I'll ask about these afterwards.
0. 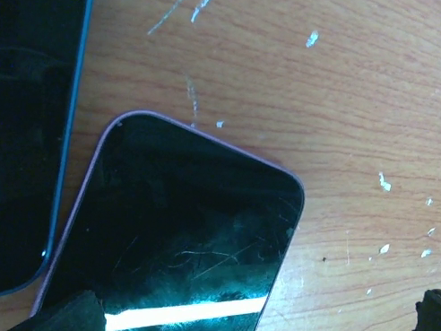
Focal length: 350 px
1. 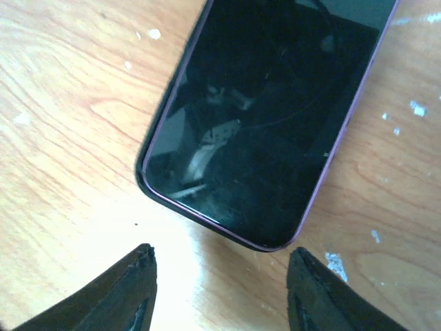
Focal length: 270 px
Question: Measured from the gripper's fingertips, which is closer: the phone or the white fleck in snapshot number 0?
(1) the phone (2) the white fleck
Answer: (1)

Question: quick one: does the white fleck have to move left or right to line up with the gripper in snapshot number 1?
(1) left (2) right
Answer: (1)

